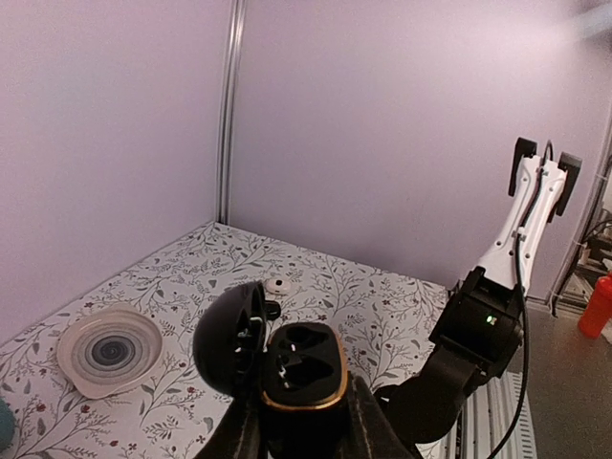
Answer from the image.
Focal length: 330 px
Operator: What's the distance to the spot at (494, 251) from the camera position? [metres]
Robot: 0.299 metres
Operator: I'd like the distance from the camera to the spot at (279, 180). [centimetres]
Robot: 91.5 centimetres
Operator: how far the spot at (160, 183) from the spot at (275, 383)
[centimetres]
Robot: 75.2 centimetres
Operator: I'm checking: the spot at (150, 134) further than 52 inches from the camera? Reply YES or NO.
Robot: NO
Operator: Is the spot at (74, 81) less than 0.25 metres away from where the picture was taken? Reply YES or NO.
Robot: NO
